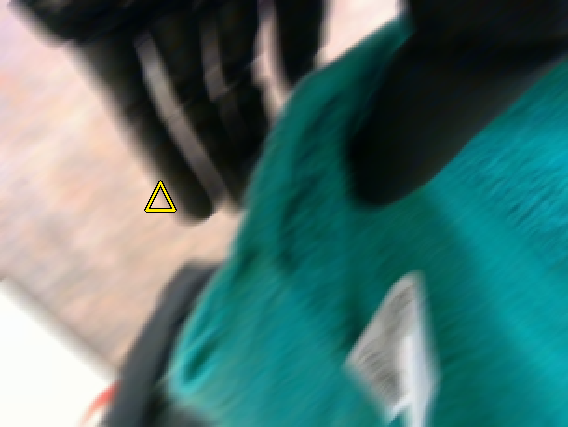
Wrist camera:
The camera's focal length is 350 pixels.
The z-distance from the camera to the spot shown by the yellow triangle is 647 mm.
